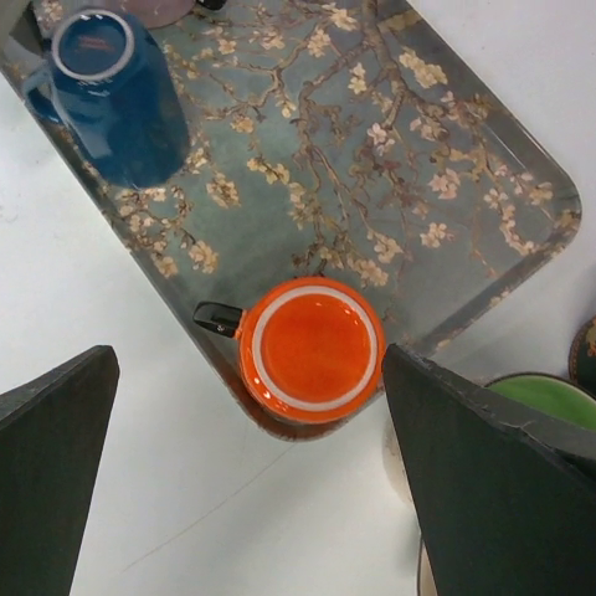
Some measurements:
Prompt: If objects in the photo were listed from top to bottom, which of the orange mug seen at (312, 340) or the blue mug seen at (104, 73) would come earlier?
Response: The blue mug.

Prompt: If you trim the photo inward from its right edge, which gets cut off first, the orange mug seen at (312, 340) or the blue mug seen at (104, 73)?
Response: The orange mug.

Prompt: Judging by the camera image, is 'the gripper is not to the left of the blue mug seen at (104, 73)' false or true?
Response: True.

